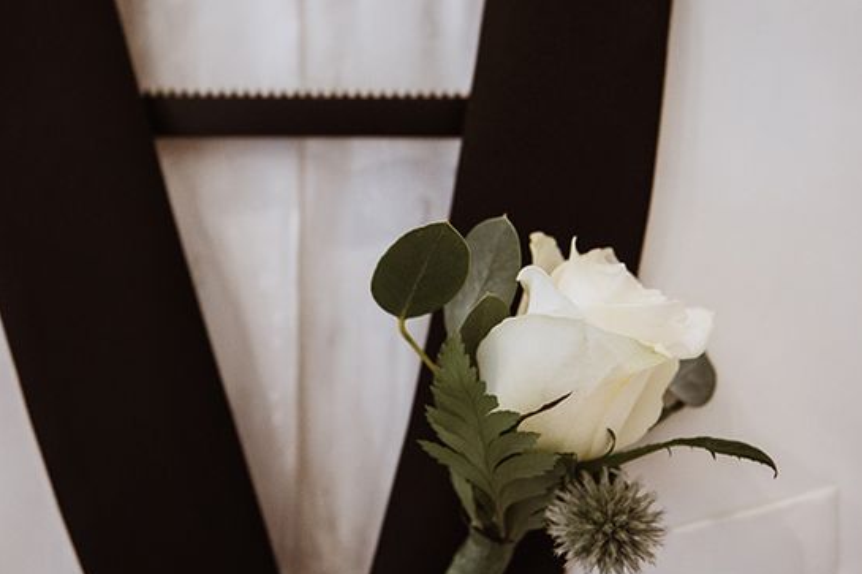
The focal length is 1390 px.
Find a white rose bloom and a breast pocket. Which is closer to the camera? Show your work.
White rose bloom: pixel (589, 350), depth: about 37.7 cm
Breast pocket: pixel (710, 570), depth: about 48.8 cm
Compare the depths: 37.7 < 48.8
Closer to the camera: white rose bloom
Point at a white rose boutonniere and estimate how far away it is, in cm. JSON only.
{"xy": [543, 400], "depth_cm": 38.5}
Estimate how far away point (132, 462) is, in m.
0.471
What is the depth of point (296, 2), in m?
0.521
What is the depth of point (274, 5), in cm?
52.1
